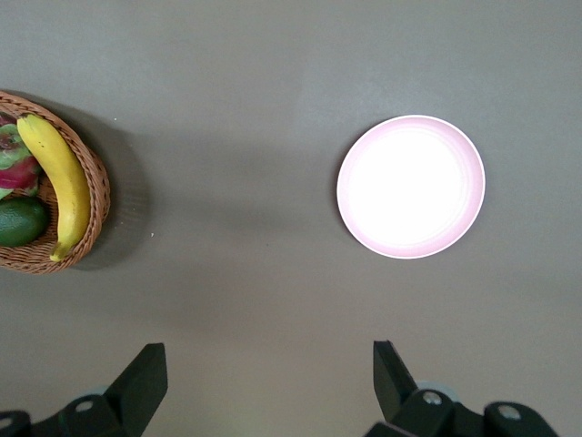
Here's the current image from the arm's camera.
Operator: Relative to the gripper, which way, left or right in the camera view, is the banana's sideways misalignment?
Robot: left
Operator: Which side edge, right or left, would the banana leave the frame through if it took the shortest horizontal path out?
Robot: left
